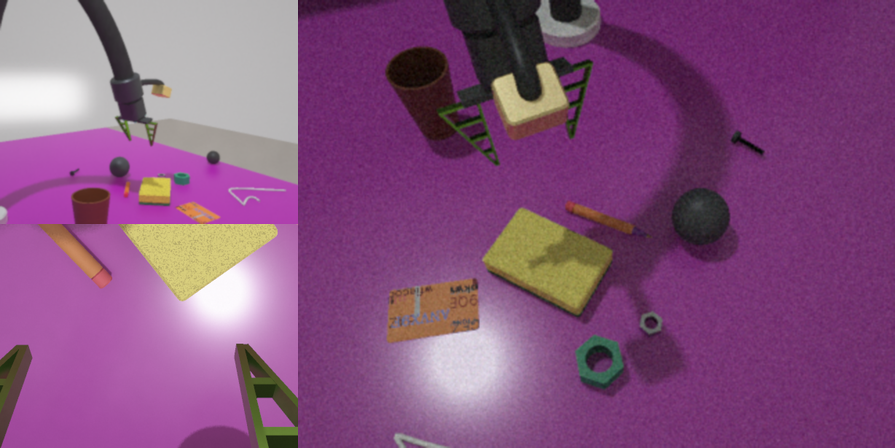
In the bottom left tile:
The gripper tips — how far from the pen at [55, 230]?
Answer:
13.6 cm
